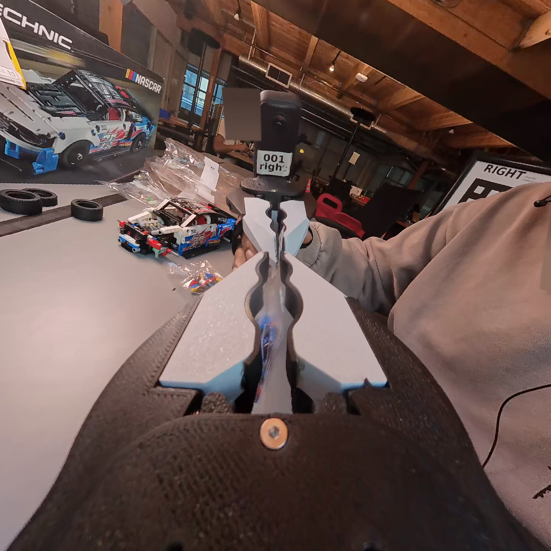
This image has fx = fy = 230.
Measured from the camera, the partly built lego race car near [176, 229] is thirty-nine centimetres away.
In terms of distance to the camera, between pixel [168, 190] and pixel [537, 41] the larger belongs to pixel [537, 41].
Looking through the camera, pixel [460, 183] is about seventy-two centimetres away.
Comparing pixel [387, 31] with pixel [180, 198], the object at greater depth is pixel [387, 31].
The camera is separated from pixel [54, 200] by thirty-nine centimetres.
The range from the camera to pixel [479, 427] is twenty-four centimetres.
